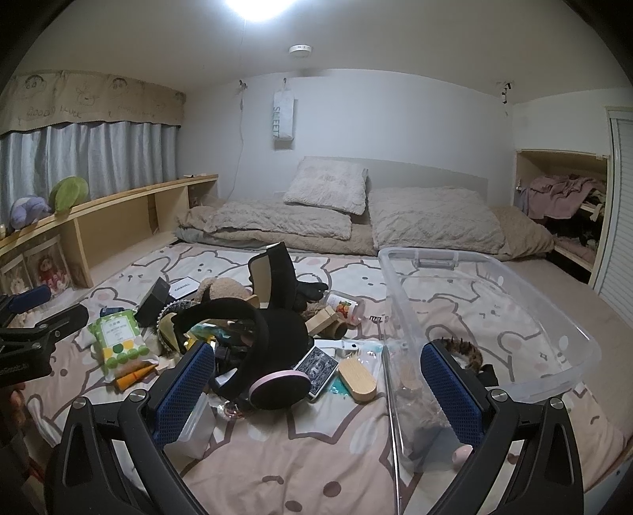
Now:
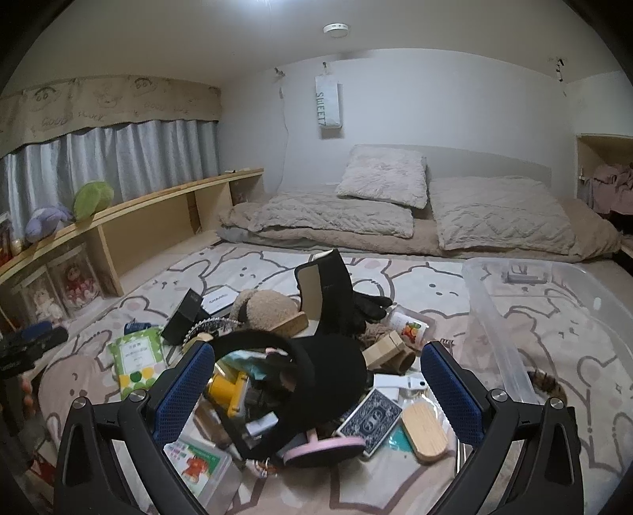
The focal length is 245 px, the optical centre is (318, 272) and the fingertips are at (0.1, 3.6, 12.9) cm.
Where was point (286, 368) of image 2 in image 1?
[244, 333]
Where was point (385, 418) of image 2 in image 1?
[324, 368]
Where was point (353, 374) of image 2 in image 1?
[298, 337]
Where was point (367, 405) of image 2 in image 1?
[310, 358]
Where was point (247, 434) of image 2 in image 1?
[217, 385]
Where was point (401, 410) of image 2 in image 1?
[337, 363]
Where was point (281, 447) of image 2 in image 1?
[244, 390]
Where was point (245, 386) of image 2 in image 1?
[214, 345]
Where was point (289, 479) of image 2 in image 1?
[253, 420]
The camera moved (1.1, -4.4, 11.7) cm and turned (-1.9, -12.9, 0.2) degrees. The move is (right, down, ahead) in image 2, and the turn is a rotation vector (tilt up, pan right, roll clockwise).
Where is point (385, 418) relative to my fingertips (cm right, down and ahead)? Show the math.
In image 1: (324, 368)
Lens distortion: too large to triangulate
Estimated depth: about 28.2 cm
Right of the camera: about 9.0 cm
Down from the camera: about 19.8 cm
From the fingertips = (right, down, depth) - fingertips = (9.0, 19.8, 28.2) - (0.1, 3.6, 12.9) = (8.9, 16.2, 15.3) cm
Is that point where the fingertips would close? no
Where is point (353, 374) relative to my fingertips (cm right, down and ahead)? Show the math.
In image 1: (298, 337)
Lens distortion: too large to triangulate
Estimated depth: about 32.0 cm
Right of the camera: about 4.8 cm
Down from the camera: about 14.2 cm
From the fingertips = (right, down, depth) - fingertips = (4.8, 14.2, 32.0) - (0.1, 3.6, 12.9) = (4.7, 10.6, 19.1) cm
Is that point where the fingertips would close? no
